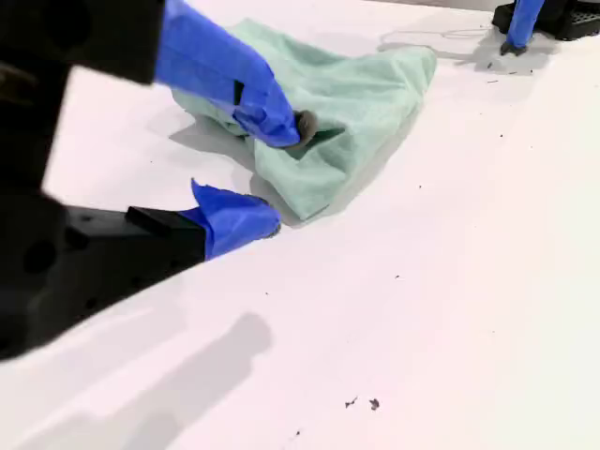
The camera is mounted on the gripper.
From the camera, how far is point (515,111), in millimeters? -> 295 mm
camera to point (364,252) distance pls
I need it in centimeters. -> 18.0 cm
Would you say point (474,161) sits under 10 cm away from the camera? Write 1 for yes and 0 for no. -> 0
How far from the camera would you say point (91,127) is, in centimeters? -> 25.3 cm
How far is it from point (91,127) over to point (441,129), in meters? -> 0.222 m
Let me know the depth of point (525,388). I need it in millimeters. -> 129 mm
